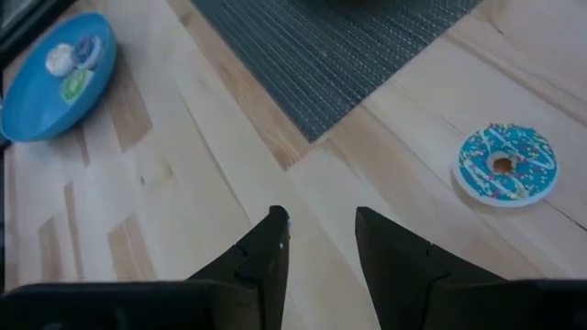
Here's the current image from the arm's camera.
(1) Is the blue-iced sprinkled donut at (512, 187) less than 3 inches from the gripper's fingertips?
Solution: no
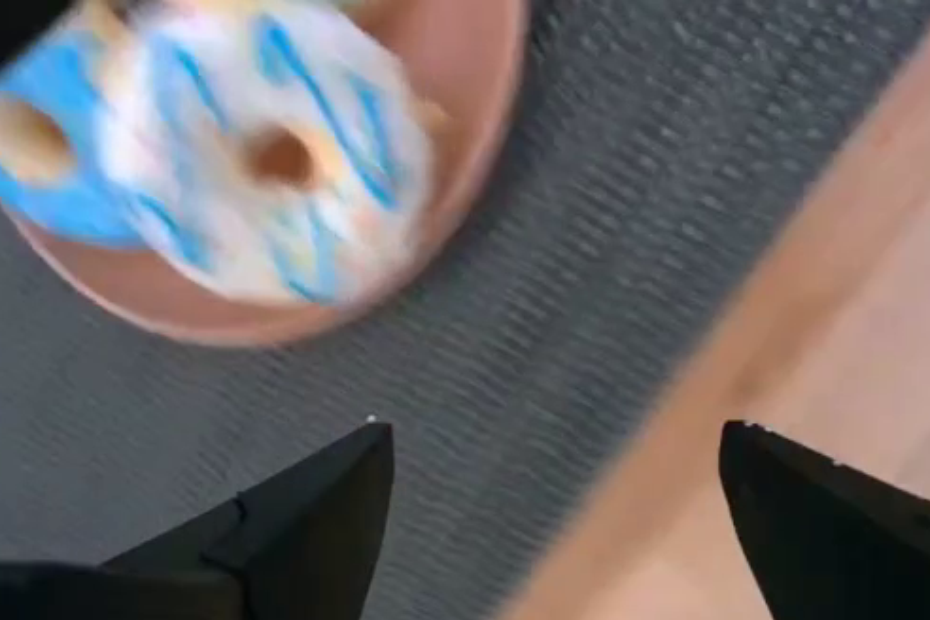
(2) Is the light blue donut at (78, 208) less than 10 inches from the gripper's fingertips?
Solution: yes
